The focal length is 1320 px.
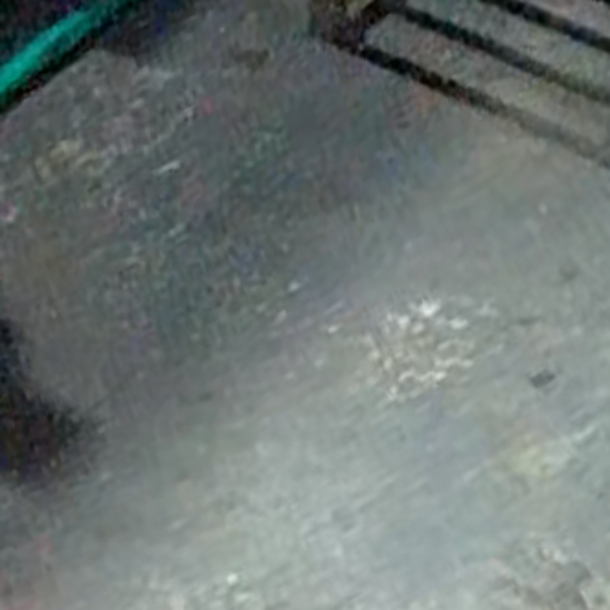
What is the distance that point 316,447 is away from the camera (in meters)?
0.823

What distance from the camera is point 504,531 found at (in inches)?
30.79

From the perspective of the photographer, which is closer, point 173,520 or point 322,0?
point 173,520

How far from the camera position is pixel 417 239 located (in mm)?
958

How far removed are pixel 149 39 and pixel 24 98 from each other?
0.130 metres

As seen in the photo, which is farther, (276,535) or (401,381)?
(401,381)

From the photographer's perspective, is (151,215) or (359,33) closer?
(151,215)

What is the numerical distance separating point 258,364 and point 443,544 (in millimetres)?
173

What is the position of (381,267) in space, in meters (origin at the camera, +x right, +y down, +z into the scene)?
(0.053, -0.027, 0.931)

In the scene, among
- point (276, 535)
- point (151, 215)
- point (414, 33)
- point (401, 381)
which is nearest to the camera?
point (276, 535)

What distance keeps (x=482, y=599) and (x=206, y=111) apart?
457 mm

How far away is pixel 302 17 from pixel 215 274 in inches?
12.14

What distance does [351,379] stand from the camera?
33.94 inches

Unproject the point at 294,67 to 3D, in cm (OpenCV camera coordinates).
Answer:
(-0.8, -19.6, 107.9)

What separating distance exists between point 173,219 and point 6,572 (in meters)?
0.300

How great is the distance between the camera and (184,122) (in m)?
1.017

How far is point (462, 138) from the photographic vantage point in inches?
40.39

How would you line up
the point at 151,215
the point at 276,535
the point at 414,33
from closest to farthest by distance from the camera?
1. the point at 276,535
2. the point at 151,215
3. the point at 414,33

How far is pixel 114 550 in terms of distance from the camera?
0.767 metres

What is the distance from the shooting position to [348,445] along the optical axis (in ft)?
2.708

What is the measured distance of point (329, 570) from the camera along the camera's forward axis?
761 mm

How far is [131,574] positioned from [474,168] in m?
0.426

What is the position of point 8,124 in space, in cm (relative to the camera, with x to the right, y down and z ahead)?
(-22.4, -13.7, 98.2)
